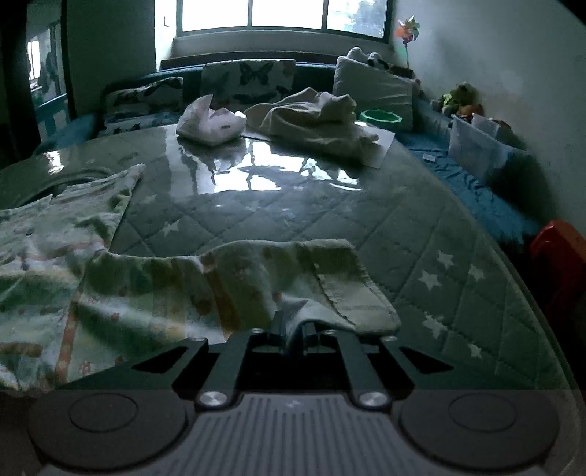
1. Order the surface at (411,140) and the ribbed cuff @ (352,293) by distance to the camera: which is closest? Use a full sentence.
Comparing the surface at (411,140) and the ribbed cuff @ (352,293), the smaller distance from the camera belongs to the ribbed cuff @ (352,293).
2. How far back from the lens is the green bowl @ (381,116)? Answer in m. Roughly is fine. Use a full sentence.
The range from the camera to the green bowl @ (381,116) is 1.48 m.
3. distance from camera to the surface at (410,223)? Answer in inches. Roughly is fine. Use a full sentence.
Measured from the camera, the surface at (410,223) is 11 in away.
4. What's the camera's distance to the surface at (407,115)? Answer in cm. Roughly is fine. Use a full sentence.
Relative to the camera, the surface at (407,115) sits at a depth of 155 cm.
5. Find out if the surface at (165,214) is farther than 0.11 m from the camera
yes
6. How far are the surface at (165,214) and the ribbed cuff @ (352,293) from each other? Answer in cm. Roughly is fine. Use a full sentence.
The straight-line distance between the surface at (165,214) and the ribbed cuff @ (352,293) is 21 cm.
